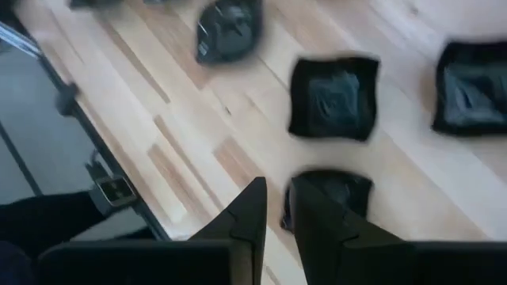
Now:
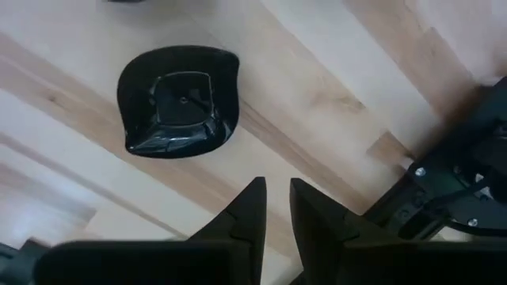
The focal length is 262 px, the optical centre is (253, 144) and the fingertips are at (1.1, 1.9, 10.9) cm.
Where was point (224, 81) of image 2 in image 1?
[358, 196]
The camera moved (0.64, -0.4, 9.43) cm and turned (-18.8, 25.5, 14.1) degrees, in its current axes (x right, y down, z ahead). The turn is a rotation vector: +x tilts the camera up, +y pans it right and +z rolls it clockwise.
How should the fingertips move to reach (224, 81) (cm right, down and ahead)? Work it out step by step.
Same point in image 1: (358, 196)
Lens distortion: small
With the camera's turn undone = (358, 196) rotated by (18.8, -25.5, -14.1) degrees = (235, 97)
Disparity in y = 97 − 81 = 16 px
Pixels from centre = 97 − 144 = -47 px
Depth = (focal length × move down − pixels from centre × move ahead) / disparity = (262 × (-0.4) − (-47) × 9.43) / 16 = (-104.8 − (-443.21)) / 16 = 338.41 / 16 = 21.2 cm
Right of the camera = (x − centre x) × depth / focal length = (224 − 253) × 21.2 / 262 = -2.3 cm
Down from the camera = (y − centre y) × depth / focal length = (81 − 144) × 21.2 / 262 = -5.1 cm
From the fingertips = (right, down, depth) − fingertips = (-2.3, -5.1, 21.2) − (1.1, 1.9, 10.9) = (-3.4, -7.0, 10.3) cm
Is that point where the fingertips would close? no
